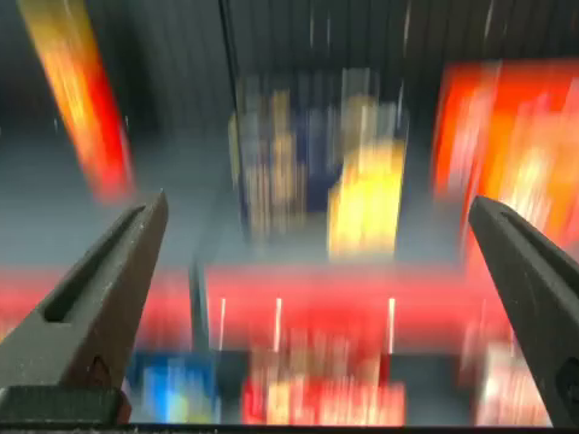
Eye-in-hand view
distance from camera to the spot at pixel 237,392	66.5 centimetres
straight-line distance the spot at pixel 104,158 to the spot at pixel 391,294	40.6 centimetres
the spot at pixel 387,285 to the spot at pixel 393,274 straight line	1.1 centimetres
closer one (the spot at pixel 391,294, the spot at pixel 74,188)	The spot at pixel 391,294
camera distance the spot at pixel 104,158 minus the spot at pixel 387,285	17.6 centimetres
depth reading for the spot at pixel 21,68	58.1 centimetres
the spot at pixel 74,188 → the spot at pixel 21,68 length	22.0 centimetres
the spot at pixel 393,274 z-depth	35.0 centimetres
